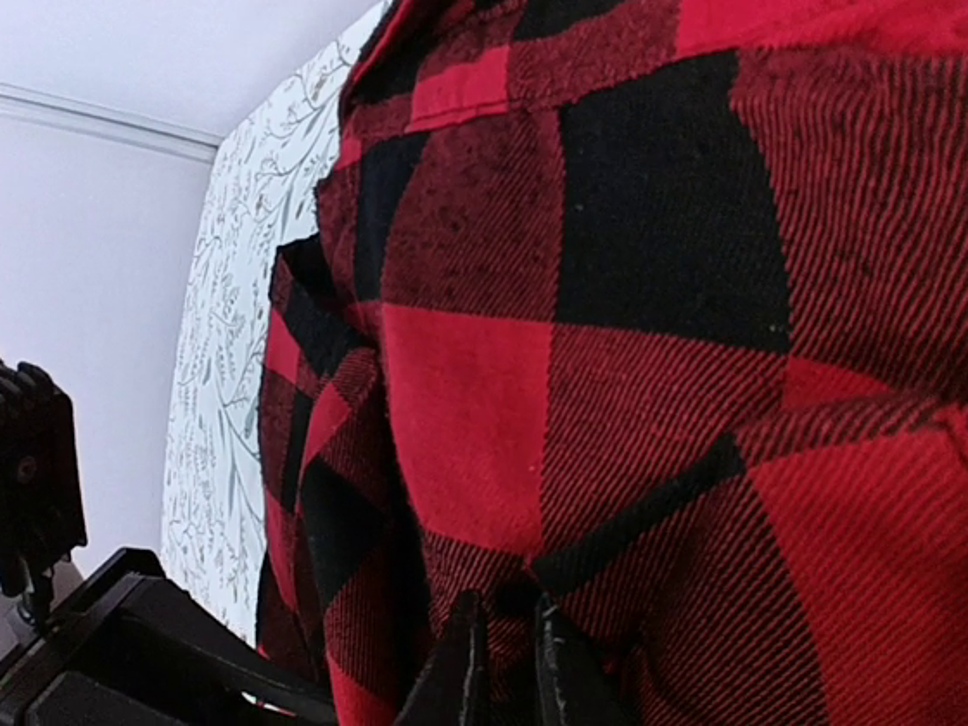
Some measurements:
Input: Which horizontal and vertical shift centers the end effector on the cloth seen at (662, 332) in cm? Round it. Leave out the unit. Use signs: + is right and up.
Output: (+2, +5)
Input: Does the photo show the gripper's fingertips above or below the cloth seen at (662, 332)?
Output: below
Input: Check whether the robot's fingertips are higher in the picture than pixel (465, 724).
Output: yes
